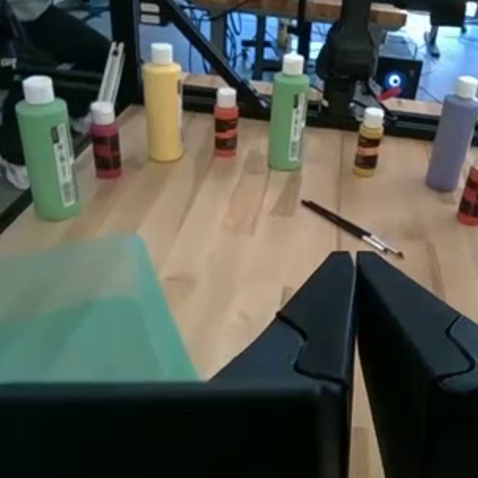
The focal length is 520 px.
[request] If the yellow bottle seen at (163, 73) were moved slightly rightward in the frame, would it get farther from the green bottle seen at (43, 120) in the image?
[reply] Yes.
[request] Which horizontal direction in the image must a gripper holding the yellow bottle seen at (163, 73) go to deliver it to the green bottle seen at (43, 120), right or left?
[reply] Left.
